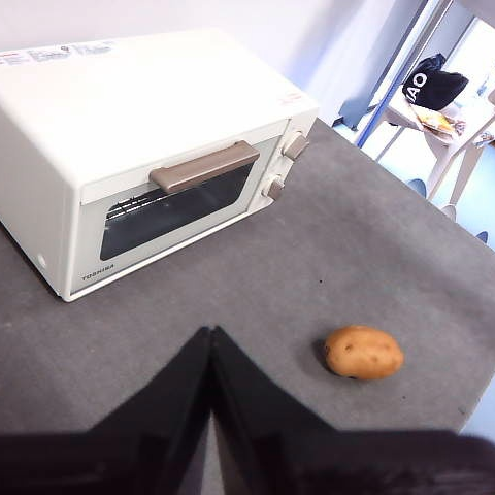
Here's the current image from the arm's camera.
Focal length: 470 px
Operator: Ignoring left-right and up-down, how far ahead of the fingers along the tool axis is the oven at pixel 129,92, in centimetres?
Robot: 41.4 centimetres.
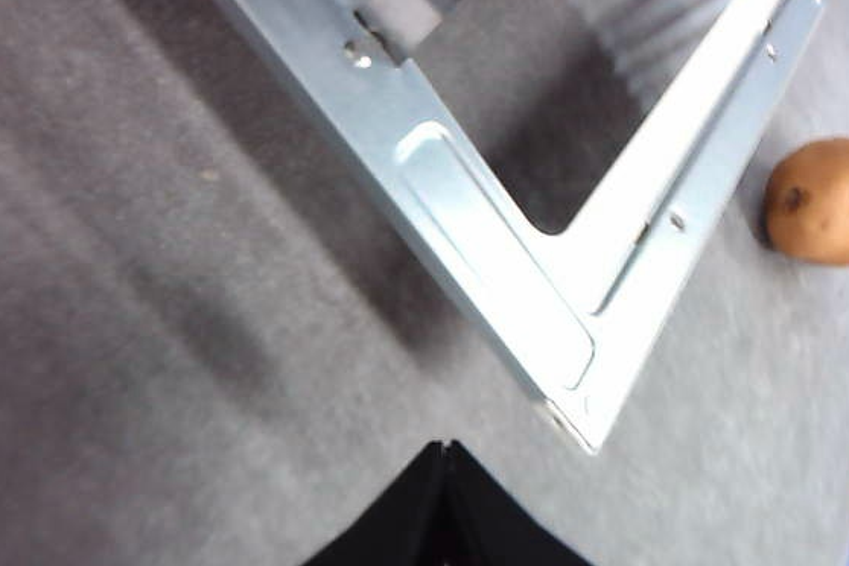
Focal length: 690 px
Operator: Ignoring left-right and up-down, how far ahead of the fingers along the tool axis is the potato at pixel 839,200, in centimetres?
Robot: 21.7 centimetres.
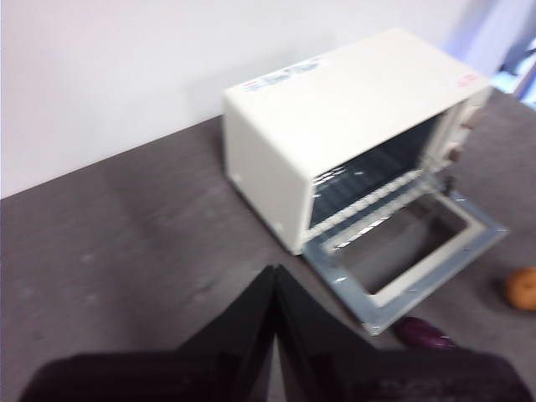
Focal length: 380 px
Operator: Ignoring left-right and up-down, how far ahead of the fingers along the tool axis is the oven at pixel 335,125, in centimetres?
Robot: 39.6 centimetres.
